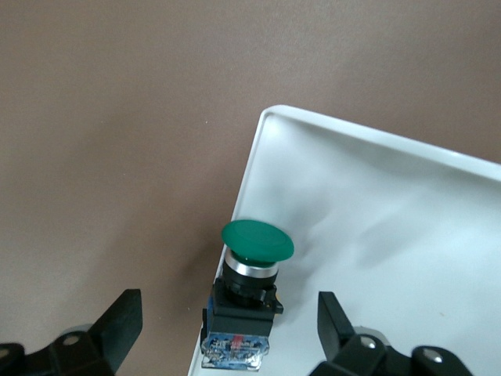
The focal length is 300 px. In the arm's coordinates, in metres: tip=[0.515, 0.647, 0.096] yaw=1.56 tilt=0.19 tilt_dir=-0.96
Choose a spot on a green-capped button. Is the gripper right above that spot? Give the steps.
Green-capped button: pixel (256, 240)
Where the gripper would land: (240, 277)
Gap right in the image ≈ 0.009 m
Gap up in the image ≈ 0.020 m
Image right, in the arm's axes = (cos(yaw), sin(yaw)) = (cos(1.56), sin(1.56)) = (0.011, 1.000)
Image up, in the arm's axes = (-sin(yaw), cos(yaw)) = (-1.000, 0.011)
Move = gap right × image right + gap up × image up = 0.009 × (0.011, 1.000) + 0.020 × (-1.000, 0.011) = (-0.020, 0.009) m
New position = tip + move = (0.515, 0.647) + (-0.020, 0.009) = (0.495, 0.656) m
Length of the move = √((-0.020)² + 0.009²) = 0.022 m
Lined up (within 0.02 m)? 0.022 ≥ 0.02, so no
